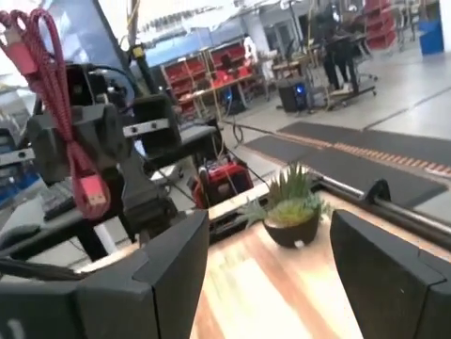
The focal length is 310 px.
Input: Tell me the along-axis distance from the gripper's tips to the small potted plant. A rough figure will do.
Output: 37 cm
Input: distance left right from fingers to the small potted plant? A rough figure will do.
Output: Right by 8 cm
